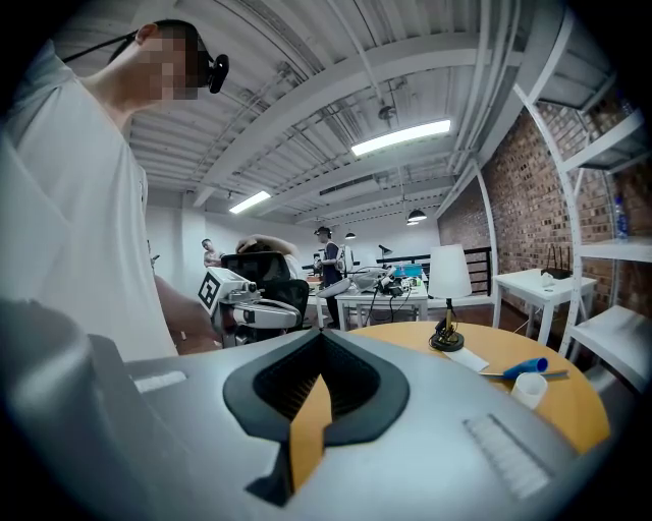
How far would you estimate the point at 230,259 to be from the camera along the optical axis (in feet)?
0.911
